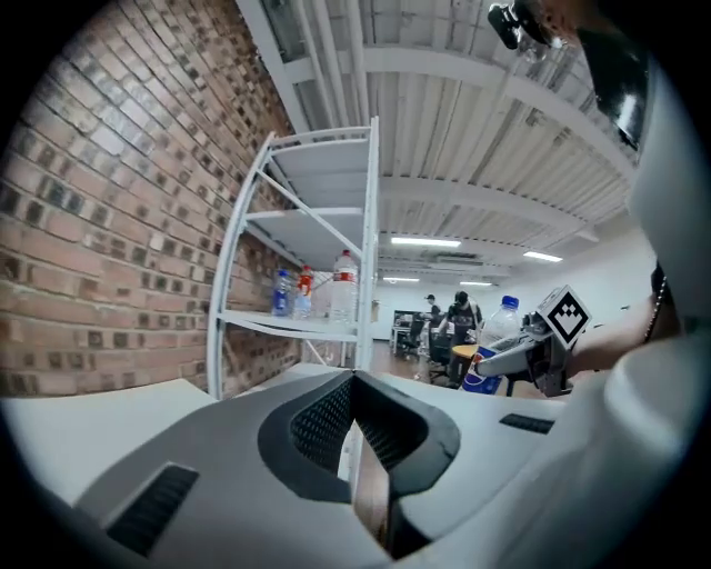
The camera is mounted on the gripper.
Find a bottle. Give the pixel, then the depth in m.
[497, 331], 0.21 m
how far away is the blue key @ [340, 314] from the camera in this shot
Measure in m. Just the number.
Not in view
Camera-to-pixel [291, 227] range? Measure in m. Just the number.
0.71
